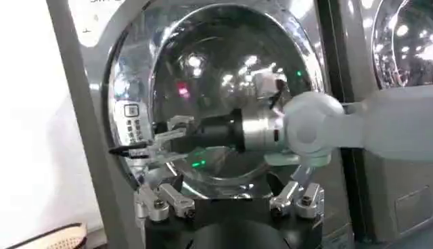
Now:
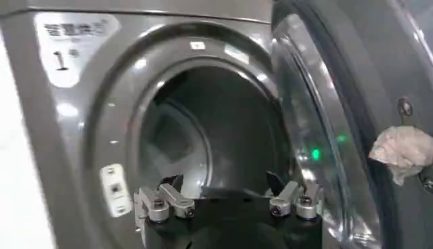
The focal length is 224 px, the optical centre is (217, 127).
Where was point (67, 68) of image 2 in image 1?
[90, 31]
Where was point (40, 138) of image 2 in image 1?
[75, 85]
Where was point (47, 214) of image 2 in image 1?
[81, 140]
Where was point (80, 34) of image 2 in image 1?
[101, 1]
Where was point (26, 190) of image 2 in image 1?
[69, 121]
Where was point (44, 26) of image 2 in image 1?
out of view
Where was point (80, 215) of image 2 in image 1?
[100, 143]
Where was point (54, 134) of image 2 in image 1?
[83, 83]
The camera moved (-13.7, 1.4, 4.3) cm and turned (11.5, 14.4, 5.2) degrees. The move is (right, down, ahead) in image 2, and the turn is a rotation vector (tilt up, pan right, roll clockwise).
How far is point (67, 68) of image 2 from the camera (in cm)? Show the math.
Same point in image 1: (90, 31)
Lens distortion: small
Without the rotation = (90, 31) rotated by (-11.5, -14.4, -5.2) degrees = (6, 83)
Shift in x = 6 − 67 = -61 px
Pixels from centre = 6 − 217 = -211 px
Depth = (focal length × move right − pixels from centre × move ahead) ÷ shift = (224 × (-13.7) − (-211) × 4.3) ÷ (-61) = (-3068.8 − (-907.3)) ÷ (-61) = -2161.5 ÷ (-61) = 35.4 cm
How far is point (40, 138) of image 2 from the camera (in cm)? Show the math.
Same point in image 1: (75, 85)
Lens distortion: small
Without the rotation = (75, 85) rotated by (-11.5, -14.4, -5.2) degrees = (-20, 145)
Shift in x = -20 − 40 = -60 px
Pixels from centre = -20 − 217 = -237 px
Depth = (focal length × move right − pixels from centre × move ahead) ÷ shift = (224 × (-13.7) − (-237) × 4.3) ÷ (-60) = (-3068.8 − (-1019.1)) ÷ (-60) = -2049.7 ÷ (-60) = 34.2 cm
